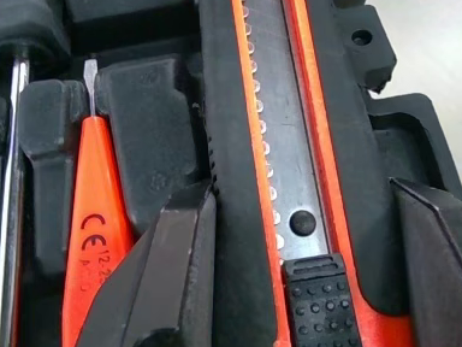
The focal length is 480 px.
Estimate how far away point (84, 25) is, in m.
0.132
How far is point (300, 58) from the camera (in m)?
0.118
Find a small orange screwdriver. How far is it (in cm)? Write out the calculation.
Pixel: (101, 235)
Edge pixels: (72, 214), (127, 219)
Size in pixels = sqrt((127 - 72)**2 + (219 - 214)**2) = 55 px
True size ~ 1.2 cm
Depth = focal length * true size / size in pixels = 480 * 1.2 / 55 = 10.5 cm
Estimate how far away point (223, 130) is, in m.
0.106
